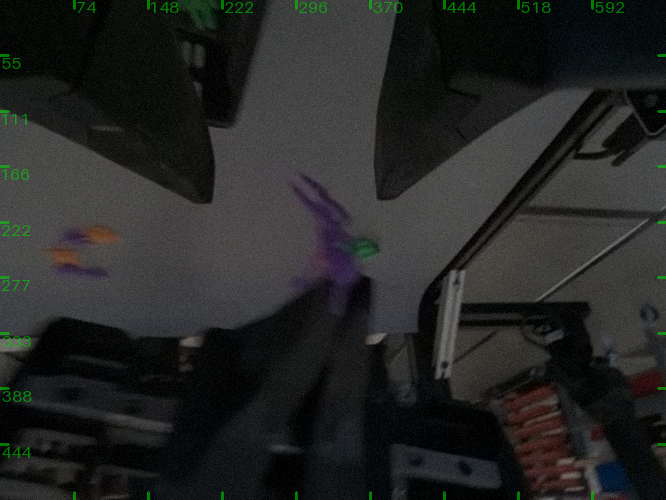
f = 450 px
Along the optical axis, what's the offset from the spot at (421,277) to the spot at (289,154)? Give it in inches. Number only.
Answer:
-8.5
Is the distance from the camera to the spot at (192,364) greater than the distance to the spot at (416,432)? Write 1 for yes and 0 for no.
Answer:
0
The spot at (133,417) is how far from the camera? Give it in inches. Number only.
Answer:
5.6
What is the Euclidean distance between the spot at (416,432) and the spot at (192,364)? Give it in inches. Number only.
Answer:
3.5
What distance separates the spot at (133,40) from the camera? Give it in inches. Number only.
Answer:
2.9
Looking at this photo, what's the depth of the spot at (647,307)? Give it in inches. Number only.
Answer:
127.1
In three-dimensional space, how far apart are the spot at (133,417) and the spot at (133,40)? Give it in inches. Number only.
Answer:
4.5
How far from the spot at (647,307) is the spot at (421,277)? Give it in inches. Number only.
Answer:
136.6
